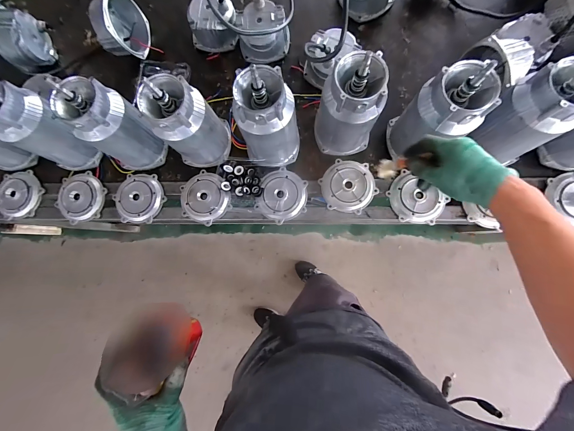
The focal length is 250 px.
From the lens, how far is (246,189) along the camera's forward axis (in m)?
0.609

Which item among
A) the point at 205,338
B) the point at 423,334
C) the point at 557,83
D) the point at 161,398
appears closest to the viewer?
the point at 161,398

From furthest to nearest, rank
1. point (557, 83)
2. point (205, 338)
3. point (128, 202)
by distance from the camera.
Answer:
1. point (205, 338)
2. point (128, 202)
3. point (557, 83)

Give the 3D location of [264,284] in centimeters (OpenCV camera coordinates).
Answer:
(-12.5, 38.6, 140.2)

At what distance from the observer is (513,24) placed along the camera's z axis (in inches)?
22.44

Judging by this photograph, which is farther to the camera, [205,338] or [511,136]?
[205,338]

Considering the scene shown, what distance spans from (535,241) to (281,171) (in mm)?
470

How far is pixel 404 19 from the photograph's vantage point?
2.209ft

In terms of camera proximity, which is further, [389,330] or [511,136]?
[389,330]

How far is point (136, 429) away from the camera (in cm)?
30.8

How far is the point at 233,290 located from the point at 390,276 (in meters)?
0.867

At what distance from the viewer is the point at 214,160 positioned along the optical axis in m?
0.627

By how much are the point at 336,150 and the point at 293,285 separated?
3.235ft

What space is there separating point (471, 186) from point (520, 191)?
5.1 cm

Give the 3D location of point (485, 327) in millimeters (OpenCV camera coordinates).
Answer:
(1005, 564, 1267)

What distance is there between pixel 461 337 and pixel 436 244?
0.508 metres

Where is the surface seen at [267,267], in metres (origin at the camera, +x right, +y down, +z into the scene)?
(-0.110, 0.292, 1.405)

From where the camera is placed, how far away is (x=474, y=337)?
130.1cm

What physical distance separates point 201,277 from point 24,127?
1.035 metres

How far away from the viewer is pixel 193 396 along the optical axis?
1.360 meters

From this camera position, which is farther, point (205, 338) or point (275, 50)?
point (205, 338)

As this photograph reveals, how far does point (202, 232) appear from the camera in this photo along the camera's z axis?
1.434m

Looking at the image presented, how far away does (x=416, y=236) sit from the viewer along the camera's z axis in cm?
142.3
